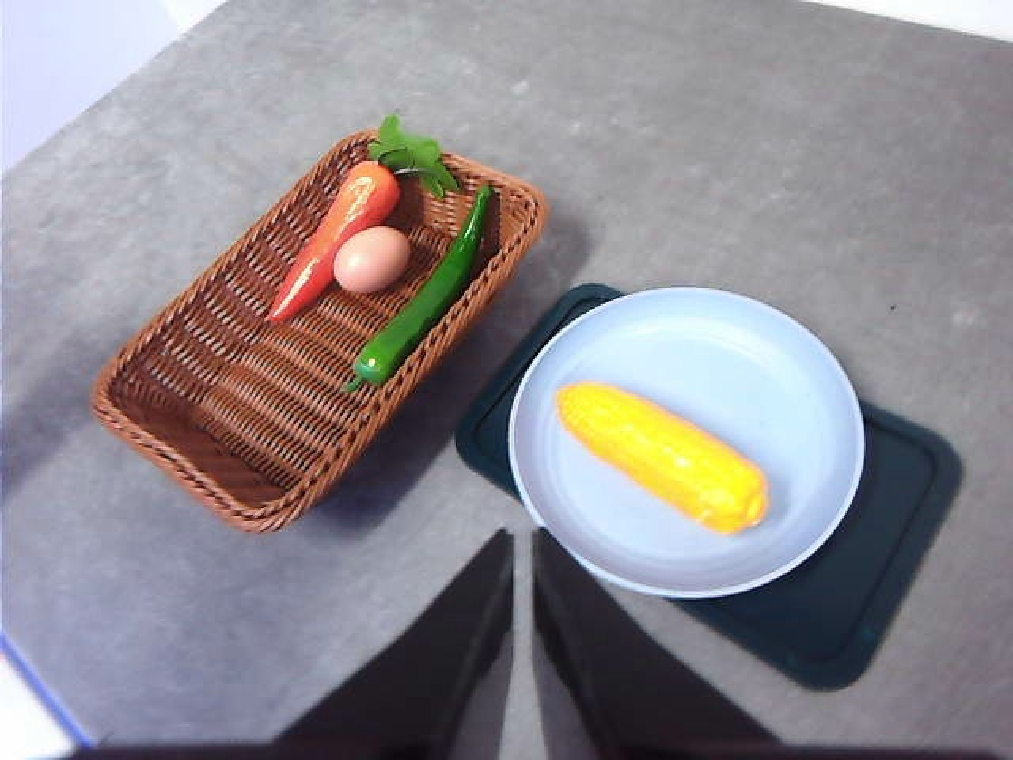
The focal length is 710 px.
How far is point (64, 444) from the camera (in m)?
0.532
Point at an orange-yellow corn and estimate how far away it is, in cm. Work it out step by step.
Position in the image: (660, 453)
Opposite edges: (561, 389), (762, 515)
Size in the image = sqrt((762 - 561)**2 + (515 - 389)**2) = 237 px
Actual size ~ 13.6 cm
Distance from the camera = focal length * actual size / size in the image = 710 * 13.6 / 237 = 40.7 cm
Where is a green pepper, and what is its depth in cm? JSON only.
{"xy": [420, 309], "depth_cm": 48.7}
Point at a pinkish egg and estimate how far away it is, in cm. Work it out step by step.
Position in the image: (372, 258)
Opposite edges: (335, 279), (409, 242)
Size in the image = sqrt((409 - 335)**2 + (279 - 242)**2) = 83 px
Actual size ~ 5.9 cm
Distance from the camera = focal length * actual size / size in the image = 710 * 5.9 / 83 = 50.5 cm
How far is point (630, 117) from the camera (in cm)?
61.1
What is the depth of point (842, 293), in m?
0.480
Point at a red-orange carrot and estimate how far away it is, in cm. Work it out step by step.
Position in the image: (336, 236)
Opposite edges: (296, 312), (384, 166)
Size in the image = sqrt((384 - 296)**2 + (312 - 166)**2) = 170 px
Actual size ~ 12.6 cm
Distance from the camera = focal length * actual size / size in the image = 710 * 12.6 / 170 = 52.6 cm
